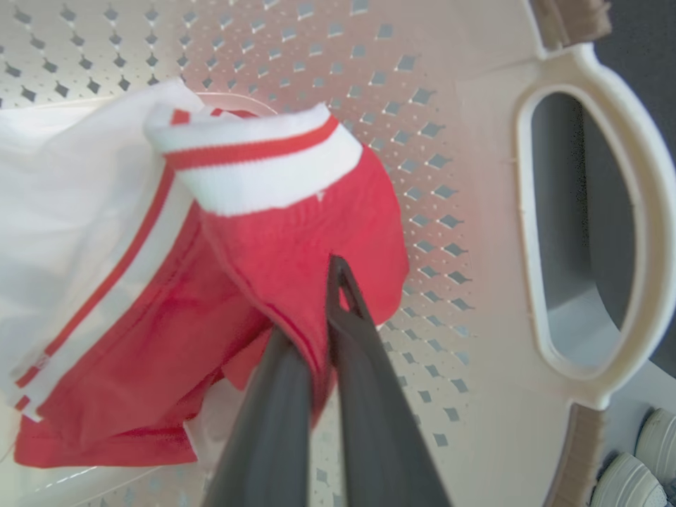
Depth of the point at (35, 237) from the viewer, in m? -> about 0.157m
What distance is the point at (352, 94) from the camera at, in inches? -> about 5.6in
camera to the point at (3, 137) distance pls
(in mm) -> about 140mm
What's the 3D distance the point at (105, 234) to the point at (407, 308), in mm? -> about 150mm
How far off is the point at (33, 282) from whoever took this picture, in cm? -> about 15.8cm
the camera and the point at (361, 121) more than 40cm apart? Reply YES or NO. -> NO
